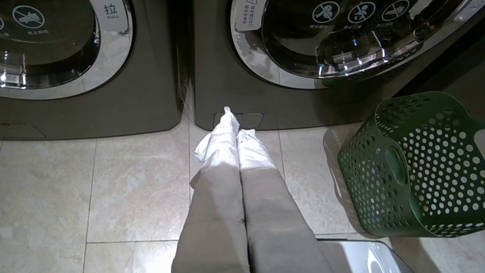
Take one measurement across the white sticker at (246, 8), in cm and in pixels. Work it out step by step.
Physical size ≈ 5.3 cm
Edge pixels: (236, 7), (262, 12)
Size in the image = sqrt((262 - 236)^2 + (12 - 7)^2) = 26 px
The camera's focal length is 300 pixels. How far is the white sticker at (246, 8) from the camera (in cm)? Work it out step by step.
Distance from the camera = focal length * physical size / size in the image = 300 * 5.3 / 26 = 61.2 cm
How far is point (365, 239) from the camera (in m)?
1.008
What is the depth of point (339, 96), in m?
0.947
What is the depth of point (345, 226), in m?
1.025
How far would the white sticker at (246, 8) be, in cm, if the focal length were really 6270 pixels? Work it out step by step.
Distance from the camera = focal length * physical size / size in the image = 6270 * 5.3 / 26 = 1278.1 cm
